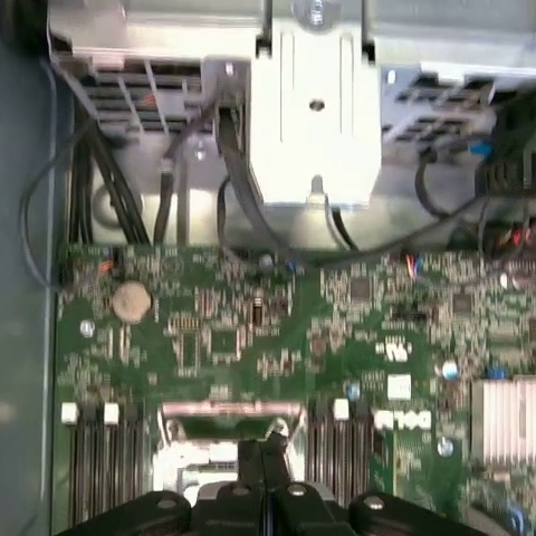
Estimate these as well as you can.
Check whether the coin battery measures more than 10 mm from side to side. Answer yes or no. yes
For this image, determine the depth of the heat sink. 236 mm
